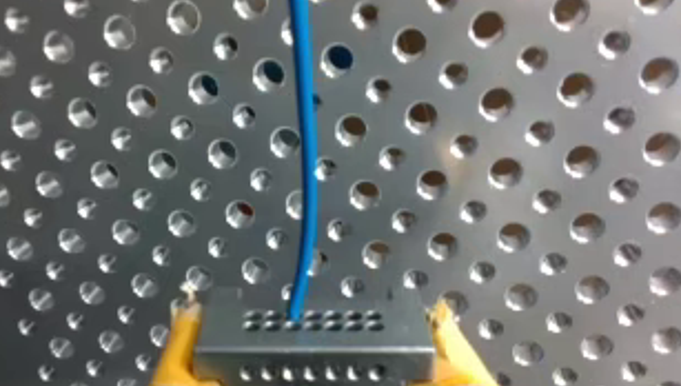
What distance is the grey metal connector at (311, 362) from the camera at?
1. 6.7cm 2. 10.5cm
2

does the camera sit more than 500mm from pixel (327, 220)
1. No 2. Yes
1

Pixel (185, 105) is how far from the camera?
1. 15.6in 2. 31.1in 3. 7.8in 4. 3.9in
3

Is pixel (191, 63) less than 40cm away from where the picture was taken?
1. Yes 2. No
1

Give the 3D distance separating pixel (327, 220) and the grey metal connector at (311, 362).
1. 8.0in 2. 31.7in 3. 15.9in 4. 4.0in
4

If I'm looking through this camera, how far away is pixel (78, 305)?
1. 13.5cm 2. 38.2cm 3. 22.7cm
3

